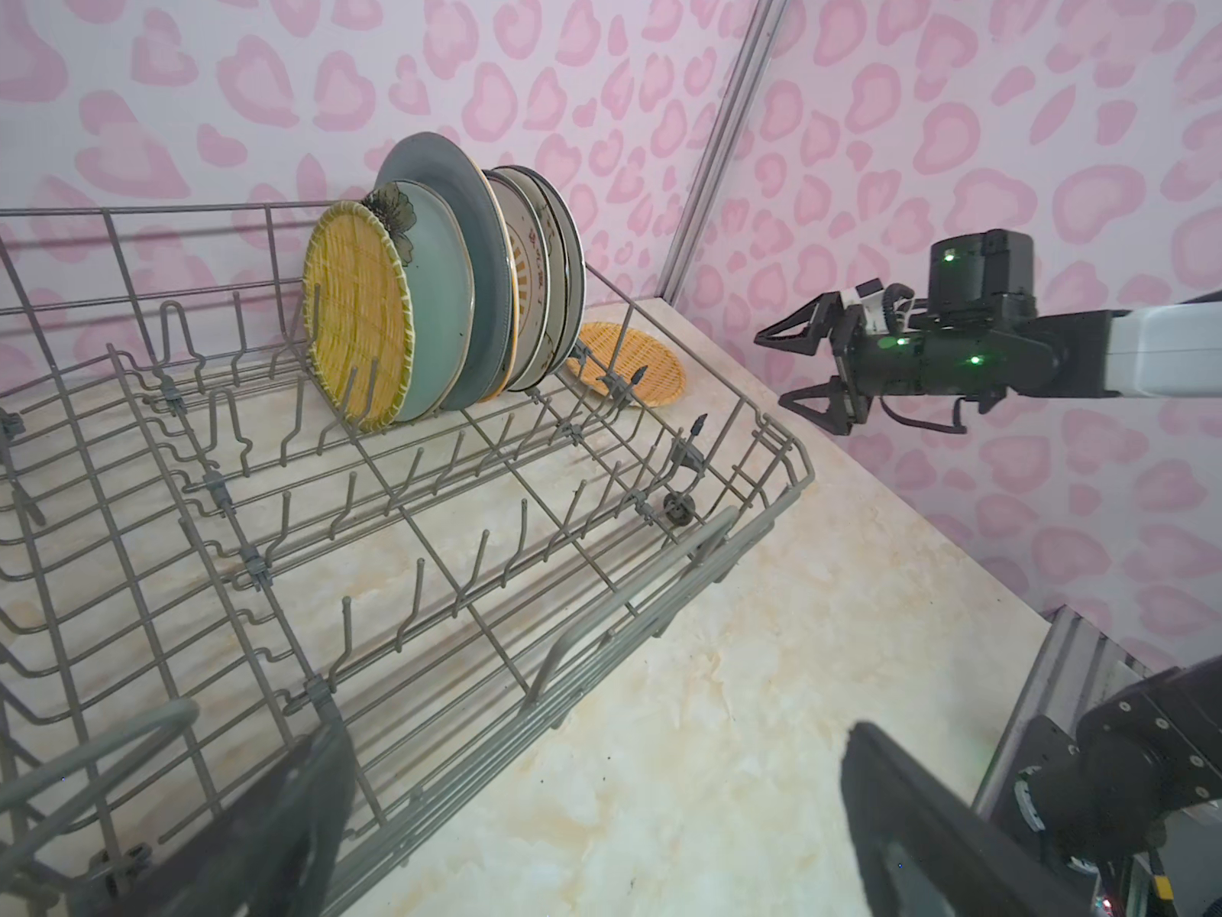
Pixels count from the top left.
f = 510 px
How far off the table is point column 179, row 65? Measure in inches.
Roughly 9 in.
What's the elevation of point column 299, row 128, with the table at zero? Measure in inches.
Roughly 8 in.
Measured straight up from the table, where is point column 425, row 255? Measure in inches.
Roughly 7 in.
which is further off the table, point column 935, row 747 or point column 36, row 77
Point column 36, row 77.
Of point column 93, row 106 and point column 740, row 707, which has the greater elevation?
Point column 93, row 106.
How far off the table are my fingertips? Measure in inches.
Roughly 11 in.
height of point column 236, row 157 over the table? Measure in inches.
Roughly 7 in.
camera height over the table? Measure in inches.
Roughly 15 in.
